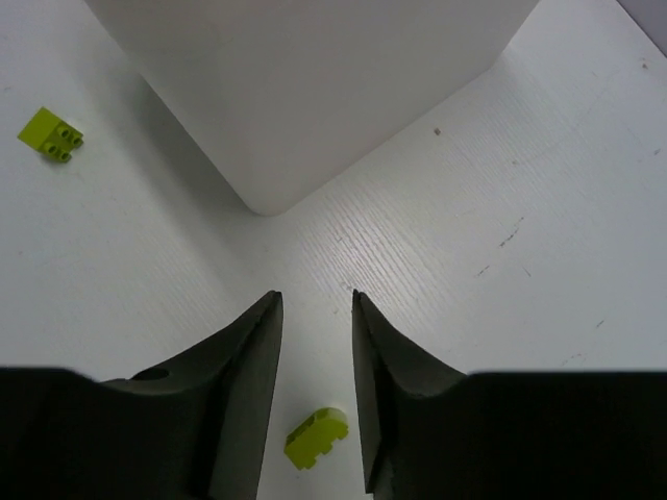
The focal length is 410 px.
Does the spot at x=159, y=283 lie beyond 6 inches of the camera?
yes

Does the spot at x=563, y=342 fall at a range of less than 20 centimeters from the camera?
no

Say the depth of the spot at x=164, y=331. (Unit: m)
0.332

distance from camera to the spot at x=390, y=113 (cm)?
29.1

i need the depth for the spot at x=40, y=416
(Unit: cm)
3.2

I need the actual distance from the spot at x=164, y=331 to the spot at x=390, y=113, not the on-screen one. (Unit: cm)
24.6

